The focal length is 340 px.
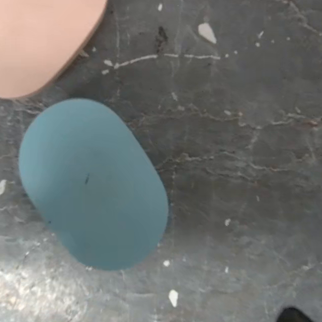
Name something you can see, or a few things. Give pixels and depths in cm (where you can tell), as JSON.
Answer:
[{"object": "blue case", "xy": [92, 184]}, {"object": "peach case", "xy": [24, 4], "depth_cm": 9.7}]

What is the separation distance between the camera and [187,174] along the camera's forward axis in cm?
14.4

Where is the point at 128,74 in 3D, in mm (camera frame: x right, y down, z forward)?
(-14, -32, 132)

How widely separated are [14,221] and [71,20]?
77 millimetres

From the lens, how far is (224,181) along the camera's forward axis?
0.149 metres

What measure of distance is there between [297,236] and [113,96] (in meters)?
0.099

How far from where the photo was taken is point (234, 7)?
137mm

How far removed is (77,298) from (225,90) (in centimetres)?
10.2

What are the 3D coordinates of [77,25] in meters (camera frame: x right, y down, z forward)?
(-0.027, -0.041, 0.102)

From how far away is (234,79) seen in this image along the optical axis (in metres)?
0.142

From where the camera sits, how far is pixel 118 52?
13.0 centimetres

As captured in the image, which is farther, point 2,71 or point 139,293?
point 139,293

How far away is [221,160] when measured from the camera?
0.147 metres

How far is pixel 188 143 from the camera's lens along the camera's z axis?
0.466 ft

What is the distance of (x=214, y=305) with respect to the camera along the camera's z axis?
0.157 m

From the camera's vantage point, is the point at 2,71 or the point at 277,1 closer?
the point at 2,71

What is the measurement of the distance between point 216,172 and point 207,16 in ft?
0.195
